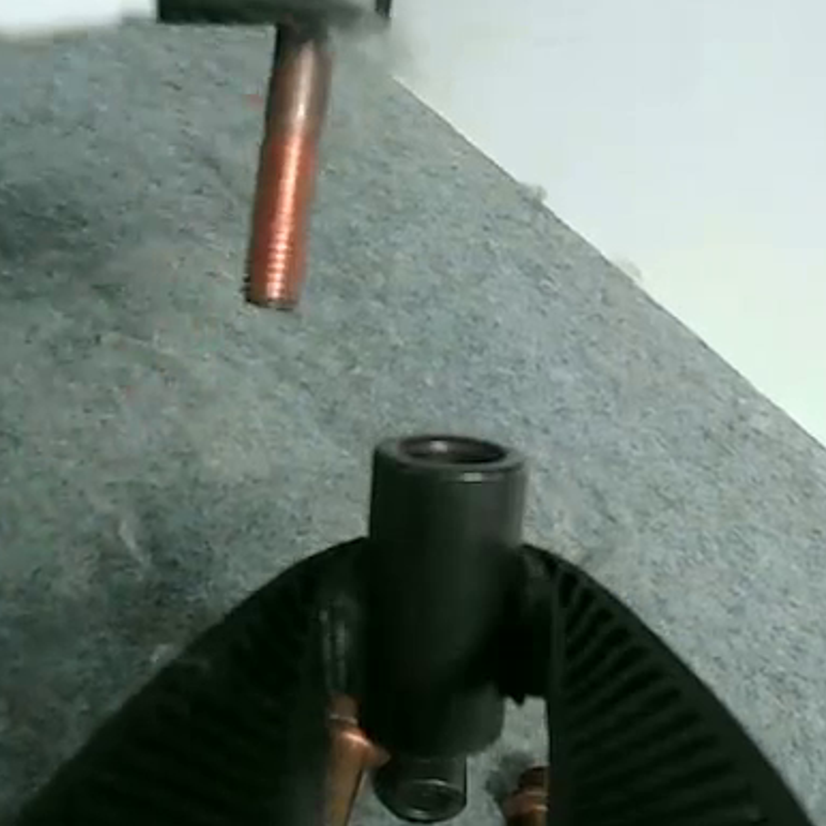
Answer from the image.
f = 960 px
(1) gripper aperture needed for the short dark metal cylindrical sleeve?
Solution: ~0.019 metres.
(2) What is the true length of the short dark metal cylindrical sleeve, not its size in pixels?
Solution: ~0.042 metres.
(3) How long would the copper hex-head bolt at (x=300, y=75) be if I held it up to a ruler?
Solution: ~0.042 metres.
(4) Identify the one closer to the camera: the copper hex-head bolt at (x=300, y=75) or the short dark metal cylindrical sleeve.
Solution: The short dark metal cylindrical sleeve.
